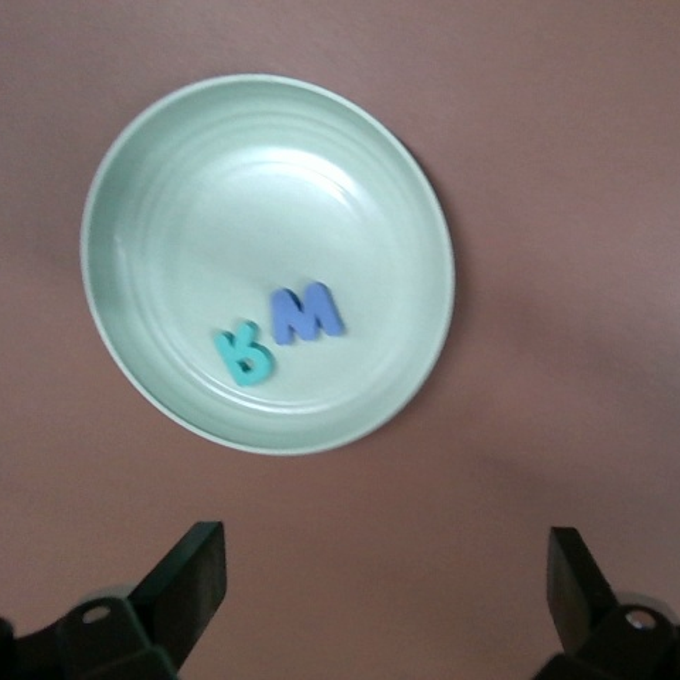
How far above or below the gripper's pointing line is the blue letter @ (312, 315) in the wrist camera image?
1) 7 cm up
2) 7 cm down

1) 7 cm up

how far left right up down to get on the pale green plate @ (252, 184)
1) 8 cm to the right, 14 cm up
2) 8 cm to the left, 14 cm down
3) 8 cm to the right, 14 cm down
4) 8 cm to the left, 14 cm up

4) 8 cm to the left, 14 cm up

How far to go forward till I'm level with the blue letter @ (312, 315)?
1) 8 cm
2) 15 cm
3) 4 cm

2) 15 cm

Is the blue letter @ (312, 315) right of the gripper or left of it?
1) right
2) left

2) left

